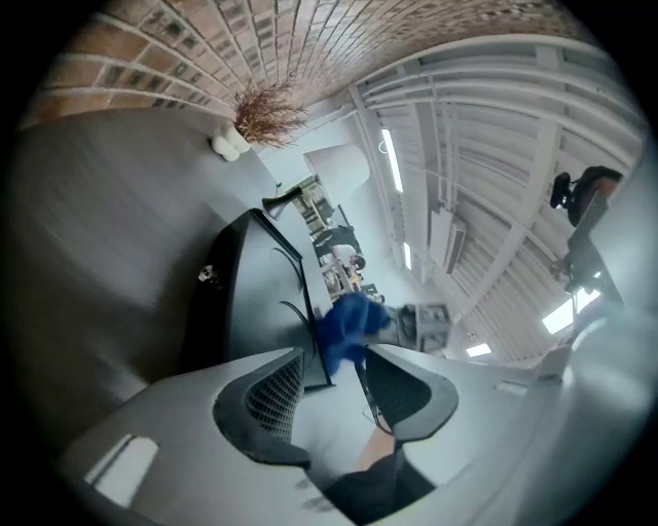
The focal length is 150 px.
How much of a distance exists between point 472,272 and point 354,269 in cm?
261.1

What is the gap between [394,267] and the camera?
181.52 inches

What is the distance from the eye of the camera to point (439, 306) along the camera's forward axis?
244mm

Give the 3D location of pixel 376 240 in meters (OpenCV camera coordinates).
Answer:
(1.340, -0.723, 4.626)

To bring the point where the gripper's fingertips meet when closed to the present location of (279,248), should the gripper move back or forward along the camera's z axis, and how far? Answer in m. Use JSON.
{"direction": "forward", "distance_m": 0.145}

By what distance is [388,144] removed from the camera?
2.125 metres

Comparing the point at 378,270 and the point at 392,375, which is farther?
the point at 378,270

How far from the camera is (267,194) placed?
585 mm

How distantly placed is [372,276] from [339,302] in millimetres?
4523

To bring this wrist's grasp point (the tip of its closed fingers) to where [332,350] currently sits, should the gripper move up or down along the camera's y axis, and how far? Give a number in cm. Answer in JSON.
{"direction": "down", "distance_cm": 8.6}

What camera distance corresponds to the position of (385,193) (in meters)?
3.488

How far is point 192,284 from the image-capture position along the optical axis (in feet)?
0.488

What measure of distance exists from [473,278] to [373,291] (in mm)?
2372

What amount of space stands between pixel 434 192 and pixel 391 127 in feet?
5.027

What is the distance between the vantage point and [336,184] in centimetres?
45.2

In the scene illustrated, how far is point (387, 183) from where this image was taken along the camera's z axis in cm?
332.1

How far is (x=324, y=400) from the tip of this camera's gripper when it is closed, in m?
0.272

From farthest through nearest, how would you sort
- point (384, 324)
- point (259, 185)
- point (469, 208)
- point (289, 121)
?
point (469, 208), point (259, 185), point (289, 121), point (384, 324)

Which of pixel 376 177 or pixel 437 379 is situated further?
pixel 376 177

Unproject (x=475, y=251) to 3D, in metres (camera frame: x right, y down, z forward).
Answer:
(2.557, -0.241, 2.217)

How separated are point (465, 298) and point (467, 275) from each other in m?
0.766

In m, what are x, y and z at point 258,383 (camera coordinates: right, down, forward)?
(-0.034, 0.055, 0.057)

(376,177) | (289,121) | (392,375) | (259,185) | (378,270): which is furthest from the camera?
(378,270)

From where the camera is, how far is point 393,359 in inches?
3.13

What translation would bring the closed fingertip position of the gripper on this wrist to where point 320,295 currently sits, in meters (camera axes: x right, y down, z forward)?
(-0.055, 0.063, 0.471)

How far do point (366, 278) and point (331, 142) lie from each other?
12.143ft

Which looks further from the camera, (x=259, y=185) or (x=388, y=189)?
(x=388, y=189)
